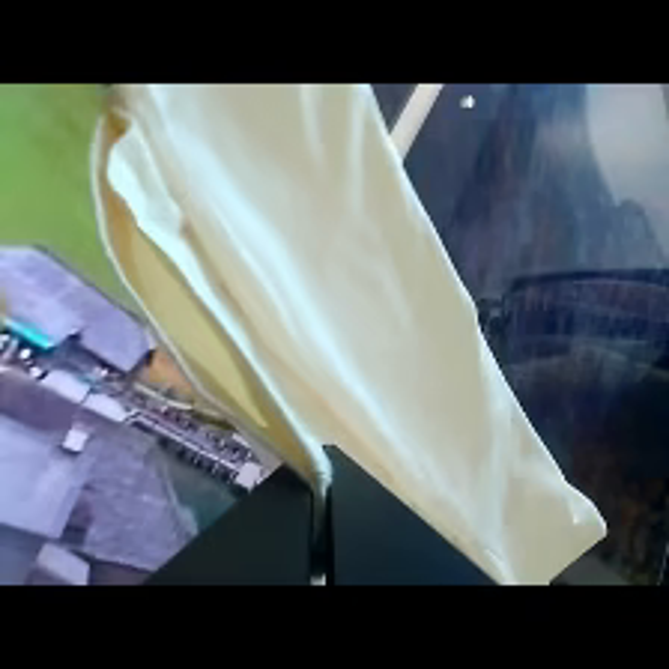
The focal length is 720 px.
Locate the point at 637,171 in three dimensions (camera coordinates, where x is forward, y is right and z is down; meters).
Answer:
(0.891, 0.401, -0.219)

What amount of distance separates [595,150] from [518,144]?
0.195 m

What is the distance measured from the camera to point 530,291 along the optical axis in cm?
68.7

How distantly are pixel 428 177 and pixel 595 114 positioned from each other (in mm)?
344

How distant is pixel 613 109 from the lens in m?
0.805

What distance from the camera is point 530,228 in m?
0.670

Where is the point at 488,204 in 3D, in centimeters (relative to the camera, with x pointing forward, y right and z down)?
(60.0, 14.5, -12.0)

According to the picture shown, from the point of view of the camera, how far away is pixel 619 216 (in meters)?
0.858

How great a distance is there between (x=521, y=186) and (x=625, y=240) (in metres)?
0.308

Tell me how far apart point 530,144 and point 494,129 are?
0.071m

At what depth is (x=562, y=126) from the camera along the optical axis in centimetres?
70.1

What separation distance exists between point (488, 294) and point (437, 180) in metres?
0.130

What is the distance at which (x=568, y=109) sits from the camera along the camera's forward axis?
0.709 m

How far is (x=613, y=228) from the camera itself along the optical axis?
84.5 cm

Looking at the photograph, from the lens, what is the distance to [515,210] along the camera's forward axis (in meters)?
0.640

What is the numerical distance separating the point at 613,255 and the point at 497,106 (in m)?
0.345

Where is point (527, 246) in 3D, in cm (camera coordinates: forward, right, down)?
(67.1, 19.9, -9.5)

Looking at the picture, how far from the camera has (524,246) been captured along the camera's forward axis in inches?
26.15
